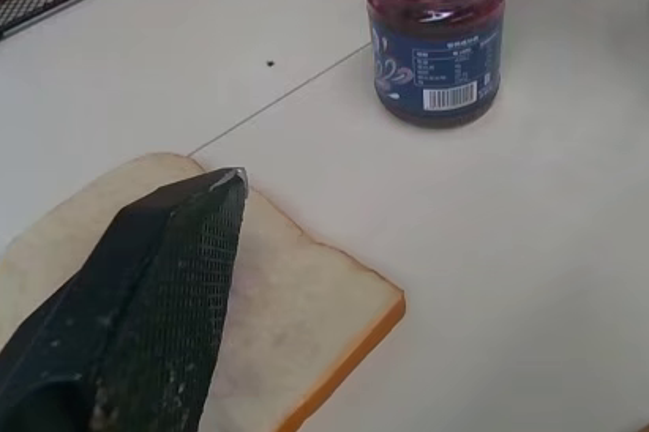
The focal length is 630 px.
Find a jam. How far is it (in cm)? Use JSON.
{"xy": [433, 18], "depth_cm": 24.0}
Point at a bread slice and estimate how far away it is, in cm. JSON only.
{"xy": [310, 311], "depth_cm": 21.3}
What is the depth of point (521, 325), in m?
0.216
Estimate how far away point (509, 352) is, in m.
0.210
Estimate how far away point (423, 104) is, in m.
0.272
